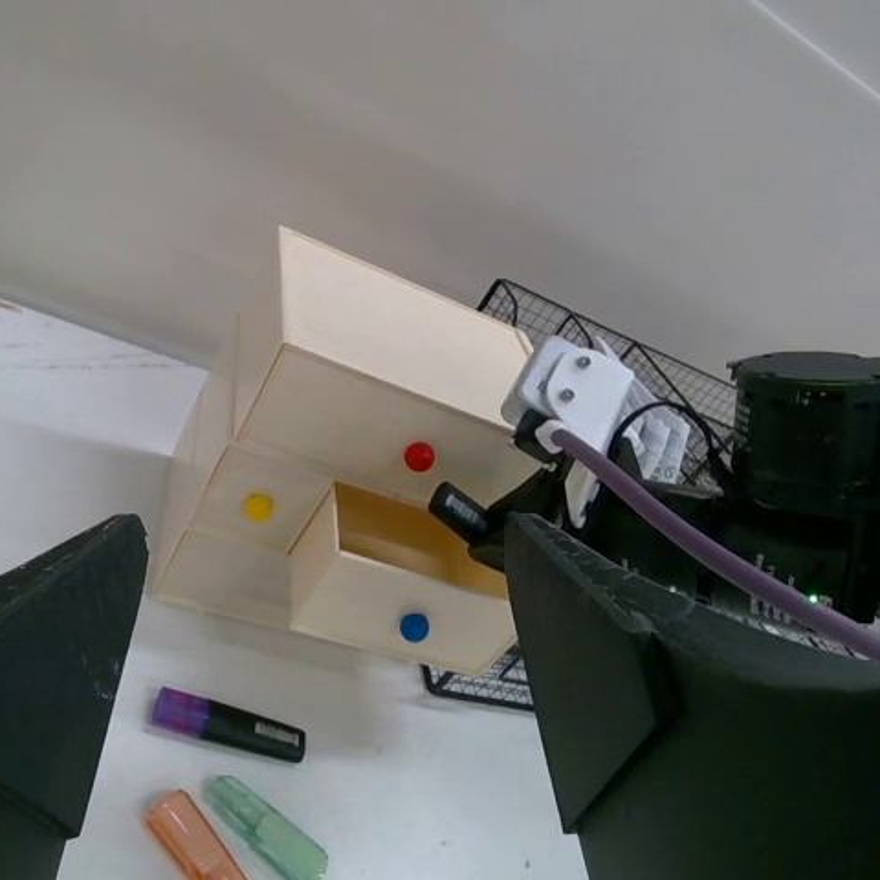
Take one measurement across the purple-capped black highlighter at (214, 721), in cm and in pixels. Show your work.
Real span ≈ 10.5 cm
Opposite edges: (154, 704), (304, 748)
Span in the image = √((304 - 154)² + (748 - 704)²) = 156 px
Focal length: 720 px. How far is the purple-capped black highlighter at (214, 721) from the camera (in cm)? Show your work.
Distance = focal length × real span / span in the image = 720 × 10.5 / 156 = 48.5 cm
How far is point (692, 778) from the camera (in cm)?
6.9
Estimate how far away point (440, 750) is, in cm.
55.0
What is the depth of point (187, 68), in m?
0.62
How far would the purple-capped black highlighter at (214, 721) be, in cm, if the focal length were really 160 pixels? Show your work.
Distance = focal length × real span / span in the image = 160 × 10.5 / 156 = 10.8 cm
